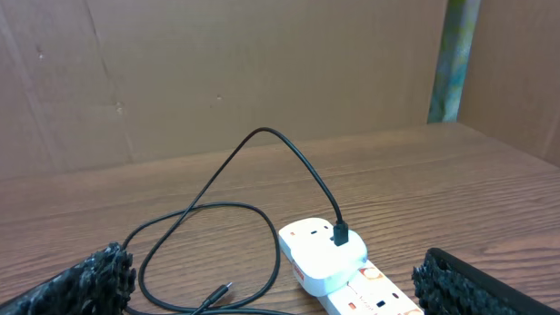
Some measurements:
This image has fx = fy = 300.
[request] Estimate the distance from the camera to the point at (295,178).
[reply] 503mm.
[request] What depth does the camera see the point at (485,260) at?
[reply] 317mm.
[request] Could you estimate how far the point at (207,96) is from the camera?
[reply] 583mm.
